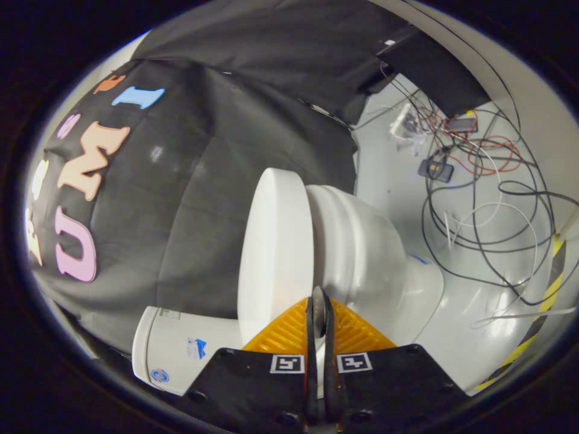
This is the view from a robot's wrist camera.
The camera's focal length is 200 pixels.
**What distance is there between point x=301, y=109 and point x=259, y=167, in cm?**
~44.7cm.

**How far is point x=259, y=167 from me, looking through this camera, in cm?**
~79.1cm.

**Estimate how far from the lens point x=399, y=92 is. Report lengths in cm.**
~62.3cm.

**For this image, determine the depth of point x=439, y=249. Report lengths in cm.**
~36.8cm.

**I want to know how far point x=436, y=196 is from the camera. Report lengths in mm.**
~420mm.

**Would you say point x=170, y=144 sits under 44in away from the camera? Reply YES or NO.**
YES.

